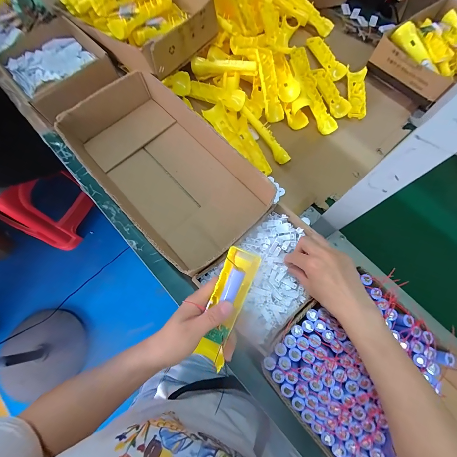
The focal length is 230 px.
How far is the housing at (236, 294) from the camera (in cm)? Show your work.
Opposite edges: (244, 250), (206, 358)
Physical size ≈ 14.7 cm
Apparent size = sqrt((244 - 206)^2 + (358 - 250)^2) = 114 px
Distance from the camera = focal length * physical size / apparent size = 230 * 14.7 / 114 = 29.7 cm
